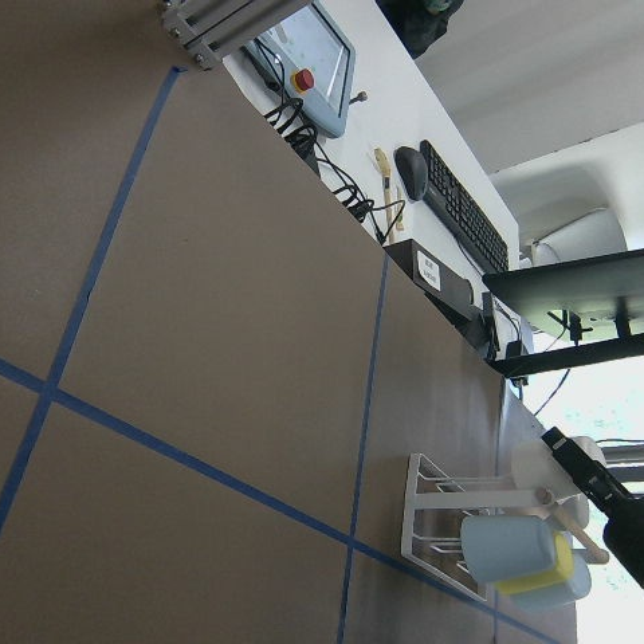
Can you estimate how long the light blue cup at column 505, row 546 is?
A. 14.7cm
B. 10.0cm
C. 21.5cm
B
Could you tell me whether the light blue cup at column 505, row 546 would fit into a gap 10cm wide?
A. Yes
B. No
A
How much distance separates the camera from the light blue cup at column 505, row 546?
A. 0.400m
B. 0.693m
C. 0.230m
B
